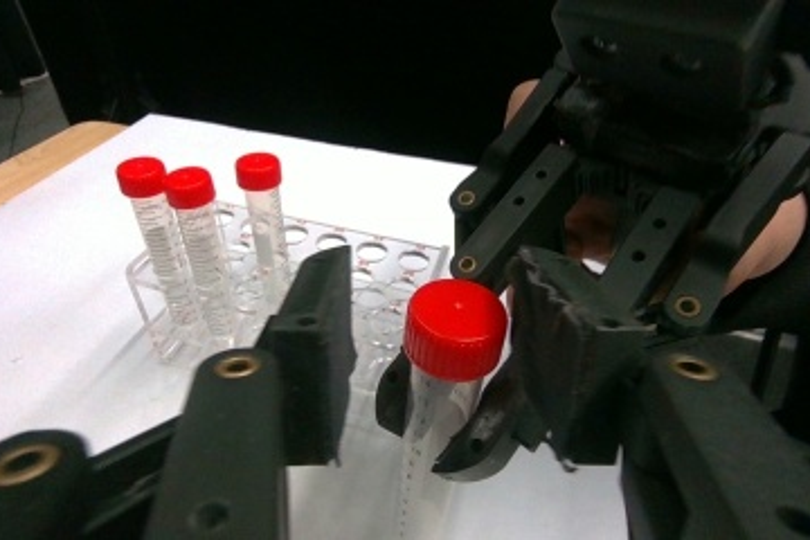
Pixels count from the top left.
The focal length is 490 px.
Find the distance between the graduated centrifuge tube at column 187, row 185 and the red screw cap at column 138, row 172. 2.6 centimetres
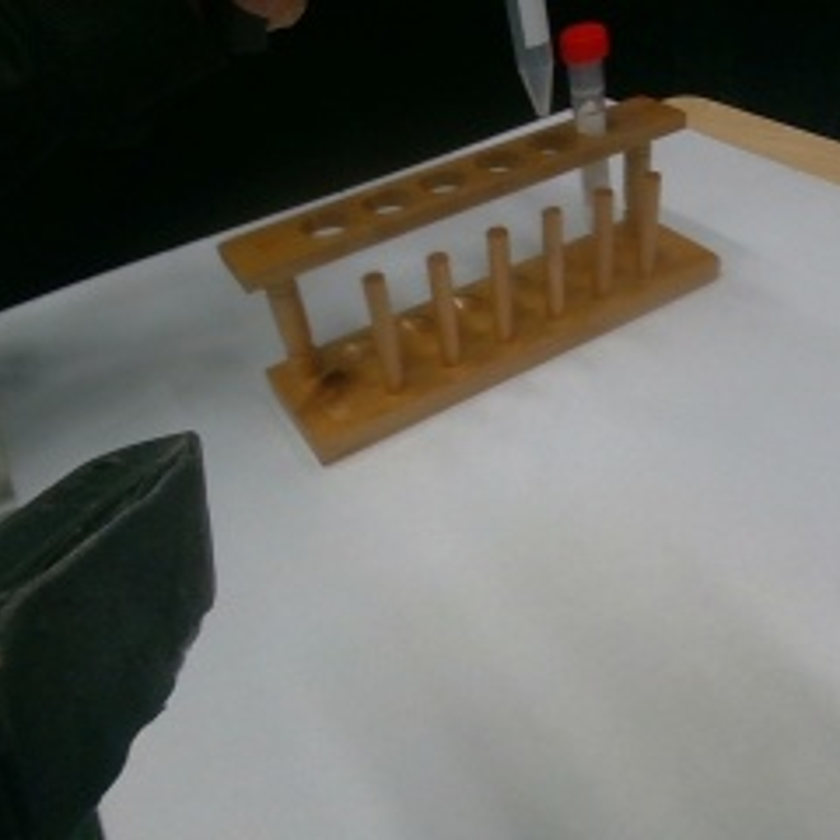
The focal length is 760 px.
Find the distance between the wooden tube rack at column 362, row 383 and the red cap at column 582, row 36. 19.0 centimetres
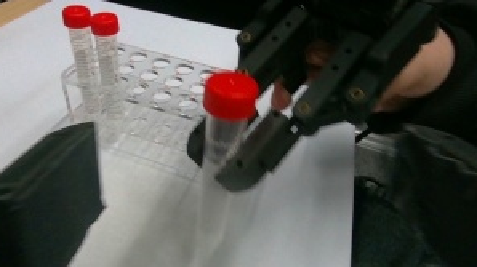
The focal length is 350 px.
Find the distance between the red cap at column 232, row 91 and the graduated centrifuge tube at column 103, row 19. 17.0 centimetres
